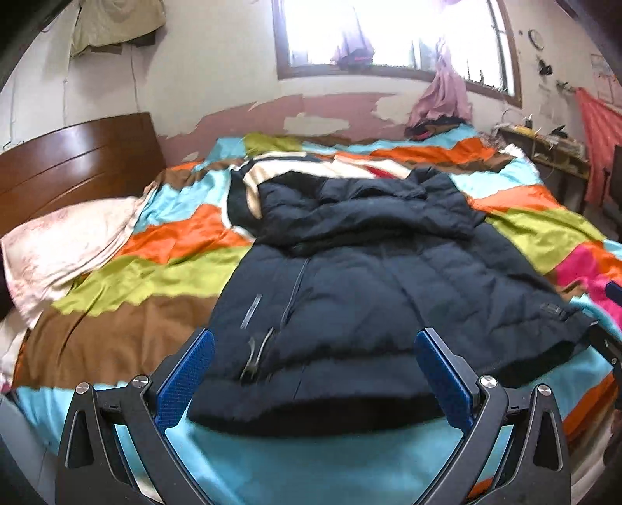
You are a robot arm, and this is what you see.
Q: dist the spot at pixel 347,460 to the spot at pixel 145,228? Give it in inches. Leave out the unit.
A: 28.4
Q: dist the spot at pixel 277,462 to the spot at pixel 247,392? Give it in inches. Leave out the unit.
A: 2.4
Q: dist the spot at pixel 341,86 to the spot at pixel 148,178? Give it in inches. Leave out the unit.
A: 49.7
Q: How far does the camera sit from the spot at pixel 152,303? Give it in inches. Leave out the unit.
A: 11.1
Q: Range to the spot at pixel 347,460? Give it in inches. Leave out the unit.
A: 4.8
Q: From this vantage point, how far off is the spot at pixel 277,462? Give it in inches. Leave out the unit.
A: 4.9
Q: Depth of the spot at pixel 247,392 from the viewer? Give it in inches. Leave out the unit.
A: 6.2
